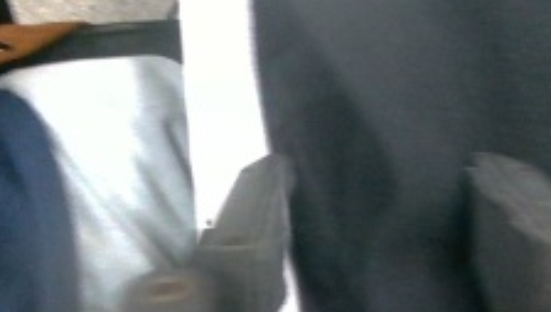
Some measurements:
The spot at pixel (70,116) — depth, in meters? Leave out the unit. 0.265
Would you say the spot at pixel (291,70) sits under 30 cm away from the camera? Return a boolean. true
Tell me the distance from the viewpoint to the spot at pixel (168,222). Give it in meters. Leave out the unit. 0.234
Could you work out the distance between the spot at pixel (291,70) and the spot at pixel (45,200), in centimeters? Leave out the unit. 13.2
